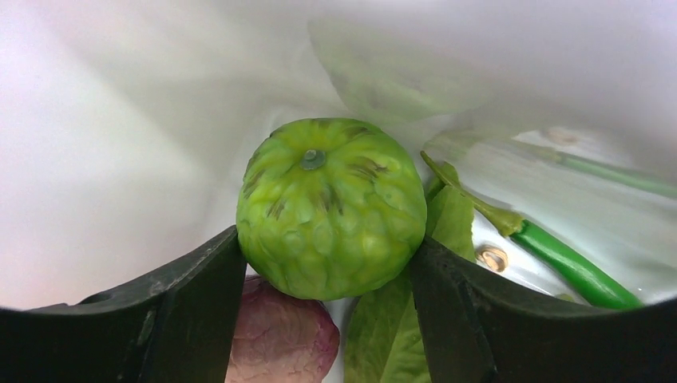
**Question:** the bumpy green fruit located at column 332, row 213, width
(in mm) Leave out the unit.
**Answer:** 66

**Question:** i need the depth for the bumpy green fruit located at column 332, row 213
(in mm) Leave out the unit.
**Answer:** 107

